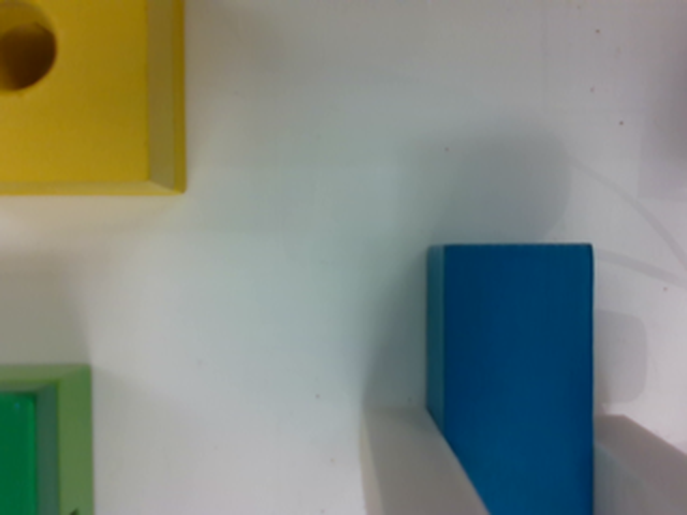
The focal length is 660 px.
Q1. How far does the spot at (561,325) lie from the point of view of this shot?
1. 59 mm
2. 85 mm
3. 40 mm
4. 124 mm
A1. 4

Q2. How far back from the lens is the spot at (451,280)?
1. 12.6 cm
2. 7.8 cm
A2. 1

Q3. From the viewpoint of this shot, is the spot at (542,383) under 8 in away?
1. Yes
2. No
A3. 1

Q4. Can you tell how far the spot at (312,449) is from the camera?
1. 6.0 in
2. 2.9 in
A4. 1

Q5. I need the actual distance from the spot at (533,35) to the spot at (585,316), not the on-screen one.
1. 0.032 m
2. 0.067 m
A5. 2

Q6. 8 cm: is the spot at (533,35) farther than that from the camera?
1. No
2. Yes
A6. 2

